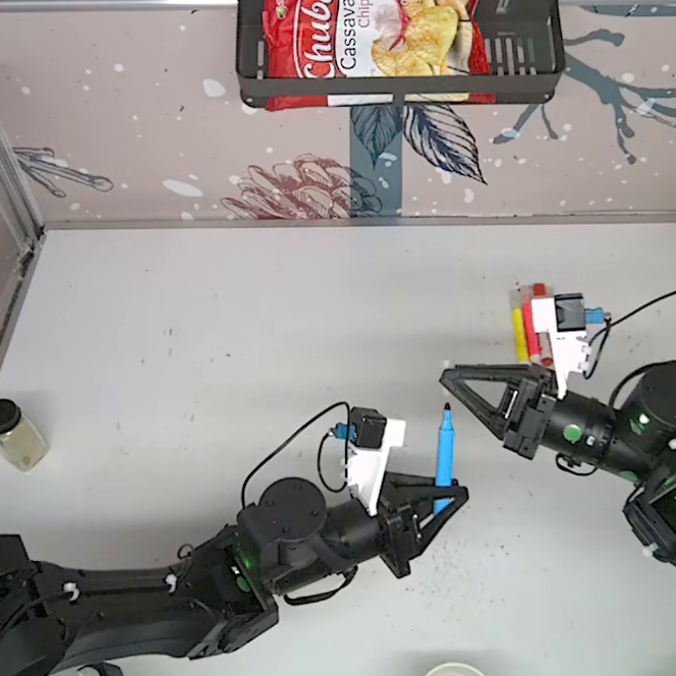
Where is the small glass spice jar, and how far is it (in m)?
(22, 442), 0.918 m
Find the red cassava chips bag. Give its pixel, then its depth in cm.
(341, 32), 89.9 cm
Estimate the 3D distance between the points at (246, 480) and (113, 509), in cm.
43.2
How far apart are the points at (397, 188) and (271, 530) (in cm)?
74.7
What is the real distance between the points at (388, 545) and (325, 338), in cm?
45.1
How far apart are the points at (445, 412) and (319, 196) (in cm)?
61.7
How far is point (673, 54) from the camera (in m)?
1.054
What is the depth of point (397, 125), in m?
1.150
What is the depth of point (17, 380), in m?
1.054
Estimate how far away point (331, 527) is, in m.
0.674
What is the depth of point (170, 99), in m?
1.095
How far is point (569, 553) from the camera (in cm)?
88.4
